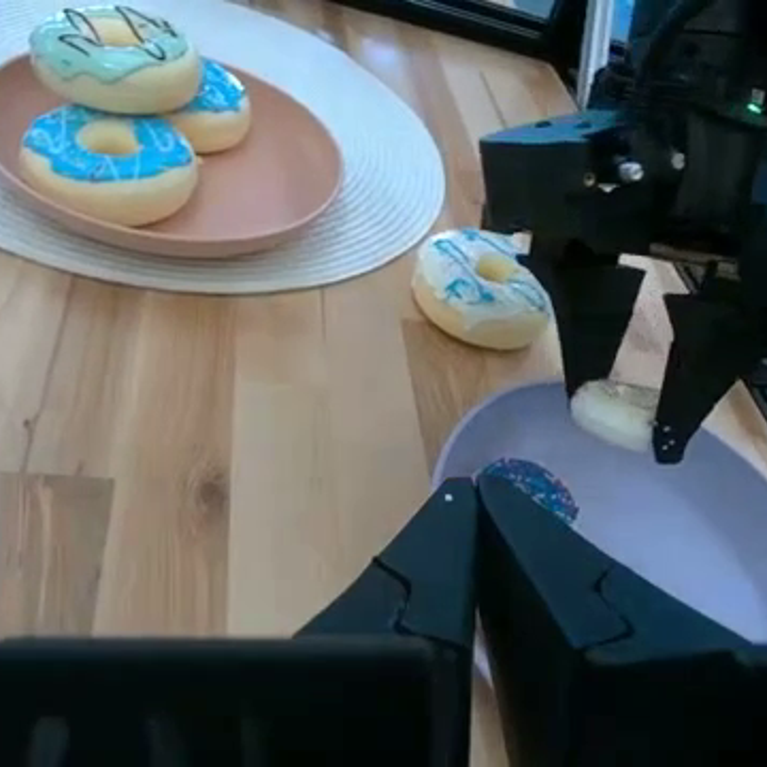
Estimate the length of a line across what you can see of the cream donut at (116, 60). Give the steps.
True size ≈ 8.0 cm
Edge pixels: (33, 60), (199, 60)
Size in the image = 199 - 33 = 166 px
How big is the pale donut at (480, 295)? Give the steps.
True size ≈ 8.1 cm
Edge pixels: (428, 240), (531, 342)
Size in the image = √((531 - 428)² + (342 - 240)²) = 145 px
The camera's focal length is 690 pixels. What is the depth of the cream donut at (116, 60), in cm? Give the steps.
Distance from the camera = focal length × true size / size in the image = 690 × 8.0 / 166 = 33.3 cm
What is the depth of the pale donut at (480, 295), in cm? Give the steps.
Distance from the camera = focal length × true size / size in the image = 690 × 8.1 / 145 = 38.5 cm
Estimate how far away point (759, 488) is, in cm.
34.3
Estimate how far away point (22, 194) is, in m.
0.321
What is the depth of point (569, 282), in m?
0.301
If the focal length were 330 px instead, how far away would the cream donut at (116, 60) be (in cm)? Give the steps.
Distance from the camera = focal length × true size / size in the image = 330 × 8.0 / 166 = 15.9 cm
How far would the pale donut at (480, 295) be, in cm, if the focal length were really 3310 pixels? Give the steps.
Distance from the camera = focal length × true size / size in the image = 3310 × 8.1 / 145 = 184.9 cm
